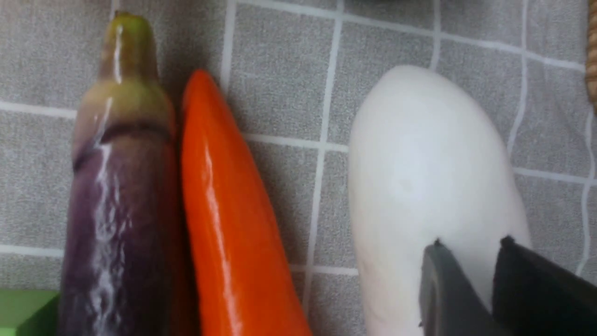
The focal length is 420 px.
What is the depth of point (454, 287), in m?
0.090
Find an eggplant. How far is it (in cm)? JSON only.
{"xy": [127, 281], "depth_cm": 10.8}
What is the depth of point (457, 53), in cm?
16.8
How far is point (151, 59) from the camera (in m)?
0.125
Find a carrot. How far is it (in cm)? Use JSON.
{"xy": [249, 304], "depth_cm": 11.7}
